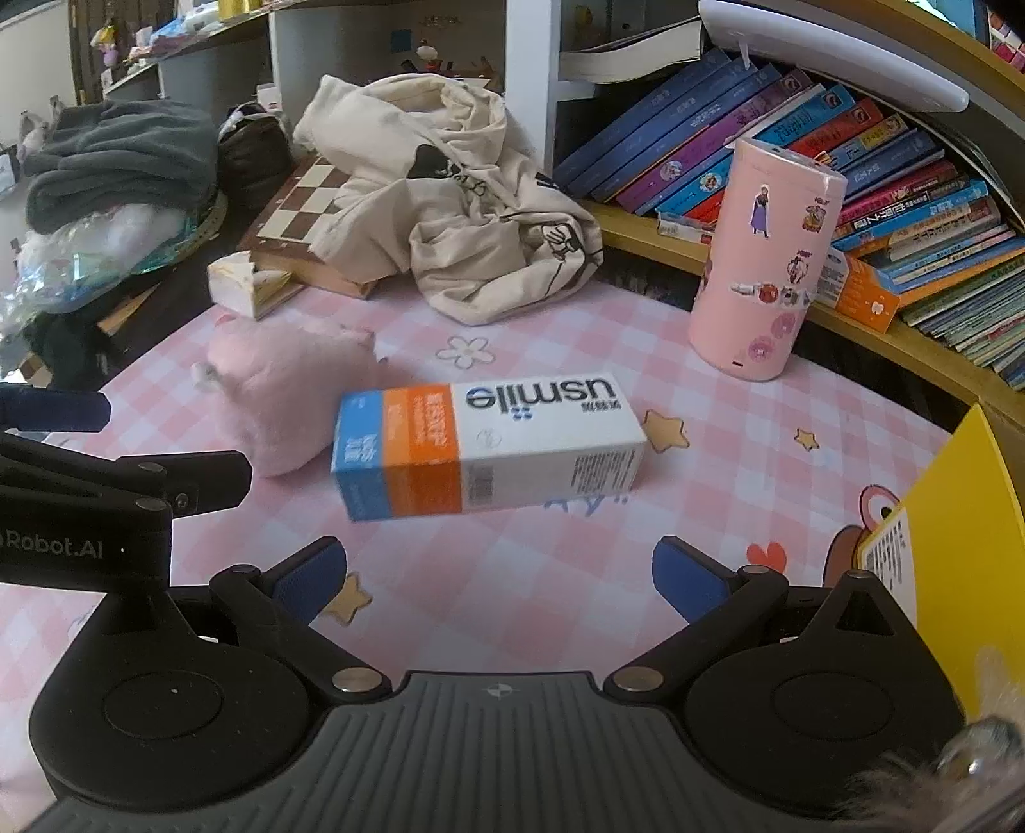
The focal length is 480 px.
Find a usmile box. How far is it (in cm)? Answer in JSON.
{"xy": [491, 442], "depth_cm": 21.6}
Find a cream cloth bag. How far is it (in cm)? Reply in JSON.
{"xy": [462, 205], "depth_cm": 34.7}
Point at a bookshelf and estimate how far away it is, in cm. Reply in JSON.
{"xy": [833, 160], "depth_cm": 29.6}
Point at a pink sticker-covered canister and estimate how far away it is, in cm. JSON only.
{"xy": [766, 269], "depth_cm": 26.0}
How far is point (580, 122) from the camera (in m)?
0.402
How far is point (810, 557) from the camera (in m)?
0.214
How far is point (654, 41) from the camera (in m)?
0.281
